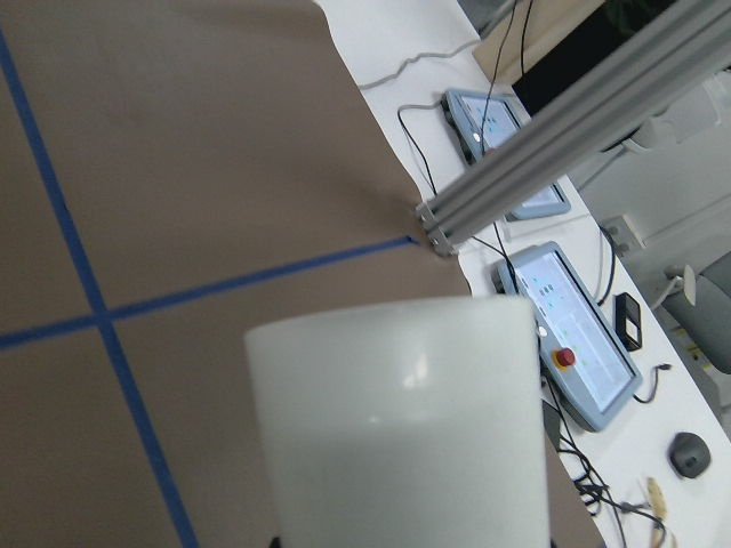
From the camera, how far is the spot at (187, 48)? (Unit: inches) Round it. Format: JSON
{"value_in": 22}
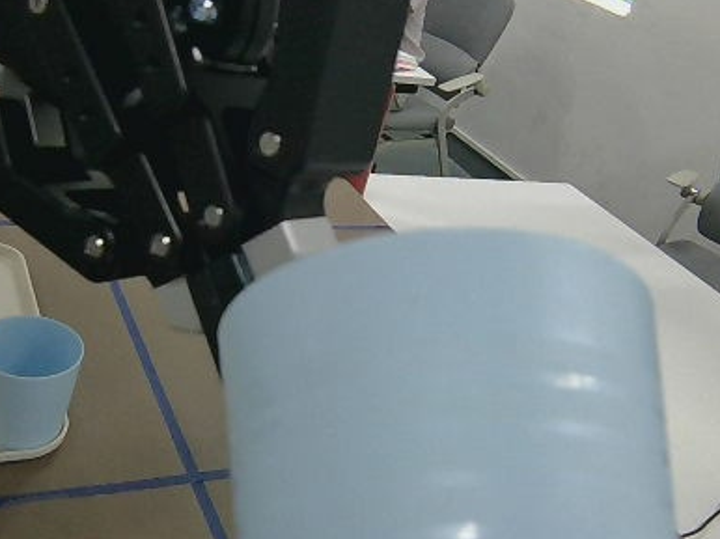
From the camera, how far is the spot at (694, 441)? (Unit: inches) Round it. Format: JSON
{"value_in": 43}
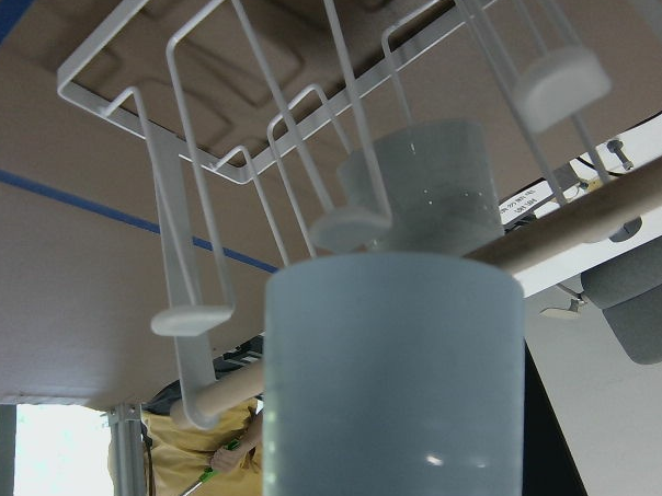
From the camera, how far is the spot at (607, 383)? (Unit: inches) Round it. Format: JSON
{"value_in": 82}
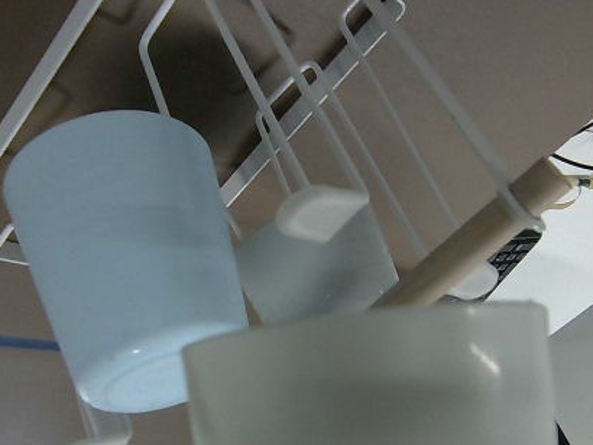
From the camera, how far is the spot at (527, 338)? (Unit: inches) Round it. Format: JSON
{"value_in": 4}
